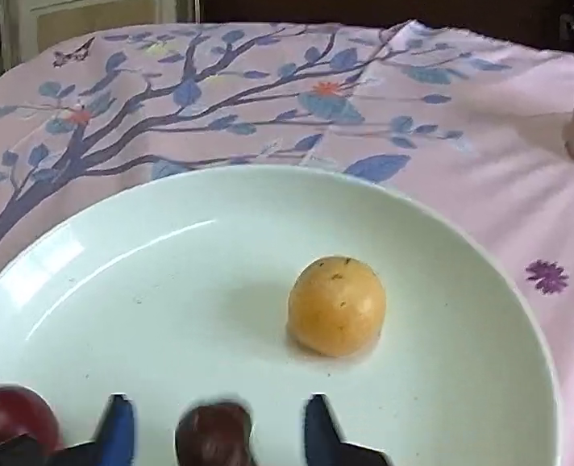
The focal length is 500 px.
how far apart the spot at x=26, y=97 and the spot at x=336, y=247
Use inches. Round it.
16 in
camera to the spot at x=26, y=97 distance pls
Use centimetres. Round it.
48 cm
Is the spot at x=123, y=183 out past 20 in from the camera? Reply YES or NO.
NO
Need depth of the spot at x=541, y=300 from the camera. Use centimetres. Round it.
24 cm
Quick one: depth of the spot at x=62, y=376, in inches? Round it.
8 in
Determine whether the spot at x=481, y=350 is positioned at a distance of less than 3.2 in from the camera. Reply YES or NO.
NO
